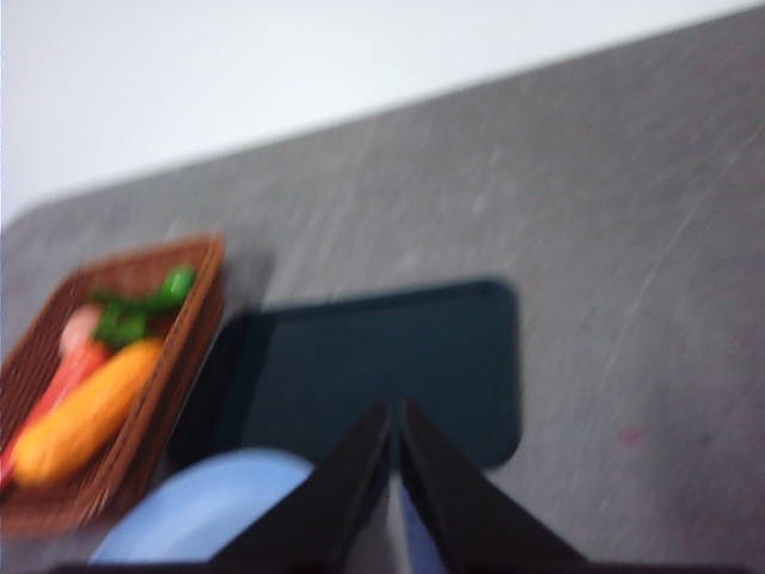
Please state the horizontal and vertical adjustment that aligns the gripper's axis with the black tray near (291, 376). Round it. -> left 8 cm, down 15 cm
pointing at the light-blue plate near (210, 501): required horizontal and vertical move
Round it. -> left 12 cm, down 19 cm
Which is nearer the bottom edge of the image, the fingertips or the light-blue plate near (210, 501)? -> the light-blue plate near (210, 501)
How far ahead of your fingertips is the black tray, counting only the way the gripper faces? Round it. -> about 27 cm
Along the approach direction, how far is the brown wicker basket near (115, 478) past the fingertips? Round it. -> about 17 cm
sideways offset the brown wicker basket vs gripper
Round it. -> left 18 cm
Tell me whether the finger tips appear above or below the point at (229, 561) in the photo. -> above
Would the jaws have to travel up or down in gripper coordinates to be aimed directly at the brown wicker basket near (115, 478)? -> down
